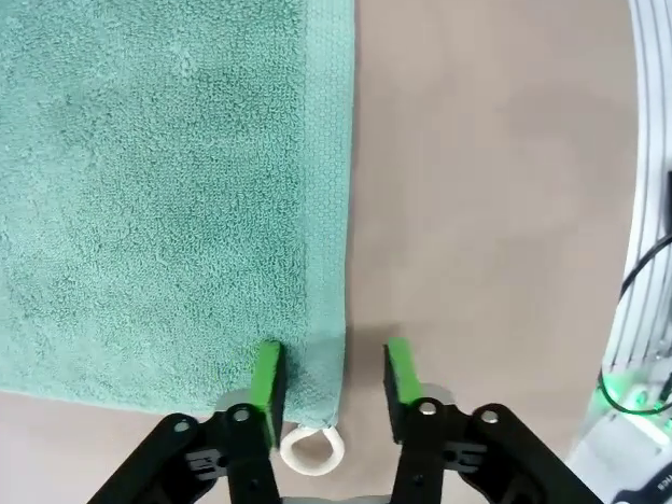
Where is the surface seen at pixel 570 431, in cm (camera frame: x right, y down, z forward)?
(13.7, 10.4, 18.2)

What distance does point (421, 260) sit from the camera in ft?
0.490

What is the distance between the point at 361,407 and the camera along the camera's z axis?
16.4 centimetres

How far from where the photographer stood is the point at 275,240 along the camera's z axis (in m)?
0.142

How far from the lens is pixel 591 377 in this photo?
17.3 centimetres

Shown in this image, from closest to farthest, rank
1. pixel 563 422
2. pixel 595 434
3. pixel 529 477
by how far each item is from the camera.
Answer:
1. pixel 529 477
2. pixel 563 422
3. pixel 595 434

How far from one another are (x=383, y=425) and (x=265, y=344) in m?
0.070

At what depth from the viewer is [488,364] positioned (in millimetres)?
164

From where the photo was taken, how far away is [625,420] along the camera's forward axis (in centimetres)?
32.3

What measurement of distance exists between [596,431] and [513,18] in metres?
0.433

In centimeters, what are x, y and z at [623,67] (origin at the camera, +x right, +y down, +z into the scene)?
(13.5, -8.8, 13.4)

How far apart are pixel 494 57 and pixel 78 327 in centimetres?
20.8

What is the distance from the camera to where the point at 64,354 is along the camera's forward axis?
0.484ft

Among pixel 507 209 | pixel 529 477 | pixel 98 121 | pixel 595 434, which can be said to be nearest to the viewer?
pixel 529 477

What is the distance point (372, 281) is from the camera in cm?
15.0

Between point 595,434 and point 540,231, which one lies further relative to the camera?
point 595,434

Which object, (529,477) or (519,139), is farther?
(519,139)

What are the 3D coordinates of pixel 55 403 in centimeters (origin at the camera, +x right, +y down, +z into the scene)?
(-14.5, 7.8, 15.4)

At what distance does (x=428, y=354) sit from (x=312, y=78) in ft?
0.393

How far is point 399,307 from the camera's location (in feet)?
0.503

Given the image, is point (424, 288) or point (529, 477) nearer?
point (529, 477)

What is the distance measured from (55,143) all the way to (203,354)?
0.108 metres

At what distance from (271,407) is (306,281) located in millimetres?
52
